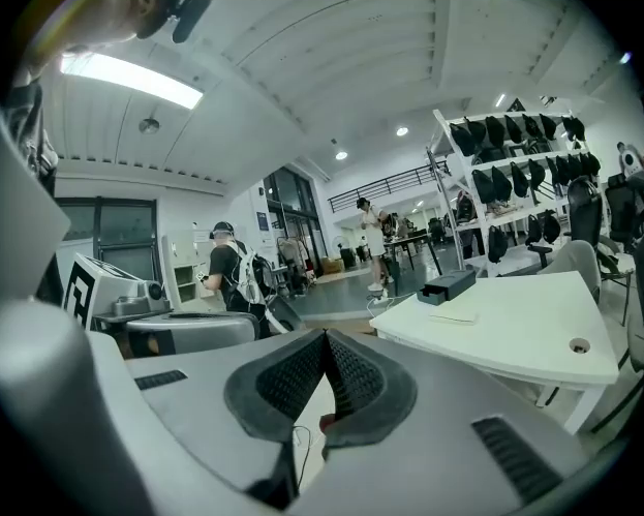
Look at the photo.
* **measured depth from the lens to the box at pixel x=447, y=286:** 57 centimeters
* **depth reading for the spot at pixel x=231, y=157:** 193 centimeters
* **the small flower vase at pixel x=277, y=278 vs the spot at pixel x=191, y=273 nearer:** not in this picture
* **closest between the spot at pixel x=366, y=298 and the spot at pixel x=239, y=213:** the spot at pixel x=366, y=298
